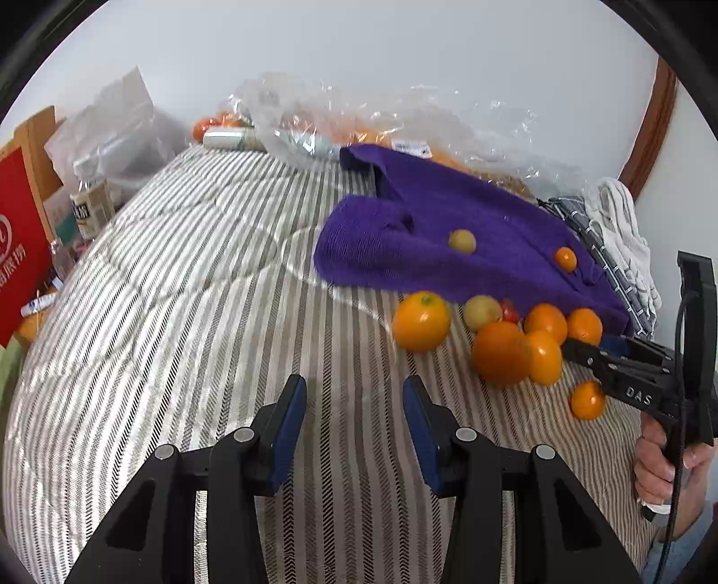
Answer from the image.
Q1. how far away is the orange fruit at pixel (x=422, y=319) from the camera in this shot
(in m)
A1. From where the picture was taken, the orange fruit at pixel (x=422, y=319) is about 0.137 meters away.

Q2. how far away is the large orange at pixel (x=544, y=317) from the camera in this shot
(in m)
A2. From where the picture was taken, the large orange at pixel (x=544, y=317) is about 0.171 meters away.

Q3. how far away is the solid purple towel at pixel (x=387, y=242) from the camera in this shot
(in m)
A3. From where the picture was taken, the solid purple towel at pixel (x=387, y=242) is about 0.157 meters away.

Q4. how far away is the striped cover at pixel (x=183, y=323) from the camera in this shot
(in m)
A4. From where the picture was taken, the striped cover at pixel (x=183, y=323) is about 0.131 meters away.

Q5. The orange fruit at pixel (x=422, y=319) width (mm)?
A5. Width-wise, the orange fruit at pixel (x=422, y=319) comes in at 31 millimeters.

